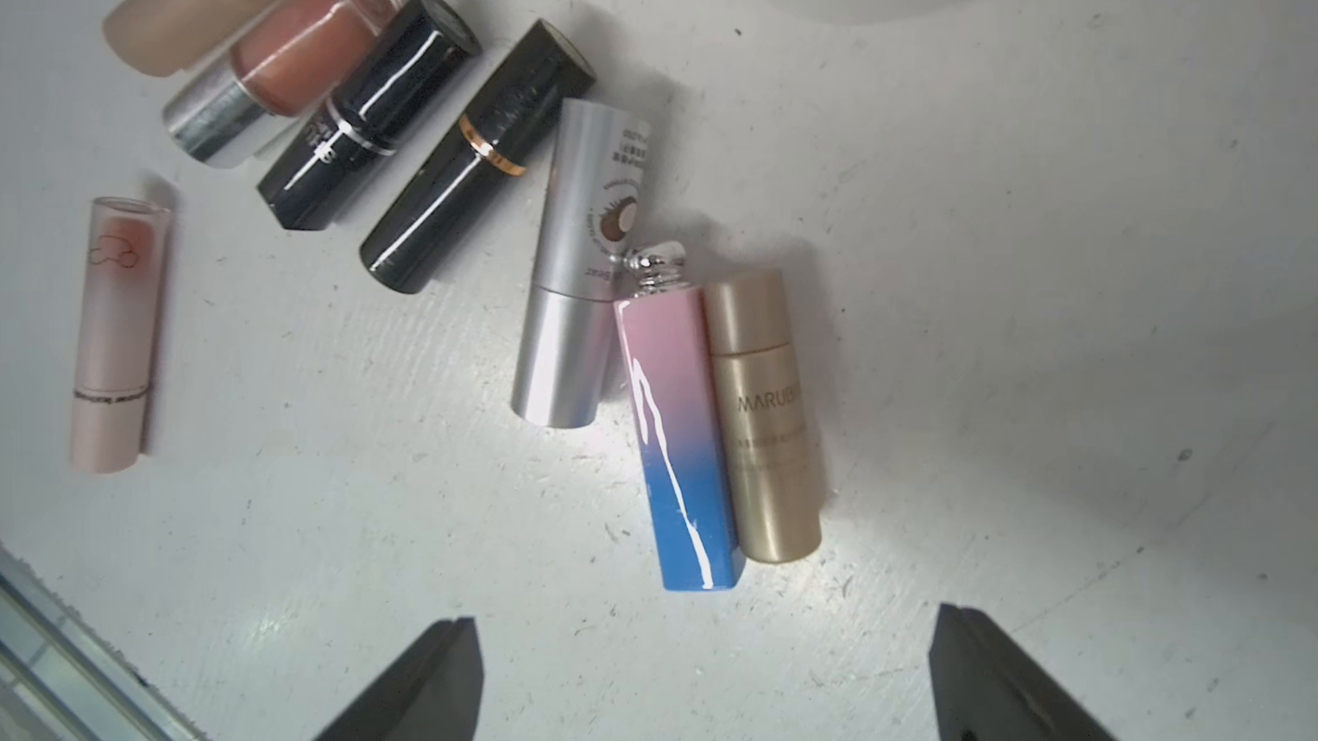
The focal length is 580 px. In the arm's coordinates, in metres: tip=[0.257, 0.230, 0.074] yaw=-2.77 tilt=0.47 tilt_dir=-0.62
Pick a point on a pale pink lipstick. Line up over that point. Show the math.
Pale pink lipstick: at (118, 335)
Where the gripper would land: (722, 516)
Offset right in the picture ≈ -0.210 m
Offset up in the picture ≈ 0.032 m
Picture right, in the arm's axes = (cos(yaw), sin(yaw)) = (cos(-2.77), sin(-2.77)) = (-0.932, -0.363)
Picture up, in the arm's axes = (-sin(yaw), cos(yaw)) = (0.363, -0.932)
Move = offset right * picture right + offset up * picture up = -0.210 * (-0.932, -0.363) + 0.032 * (0.363, -0.932) = (0.207, 0.046) m
Target = tip + move = (0.257, 0.230) + (0.207, 0.046) = (0.464, 0.276) m
Length of the move = sqrt(0.207^2 + 0.046^2) = 0.212 m
Lined up already (within 0.02 m)? 0.212 >= 0.02, so no
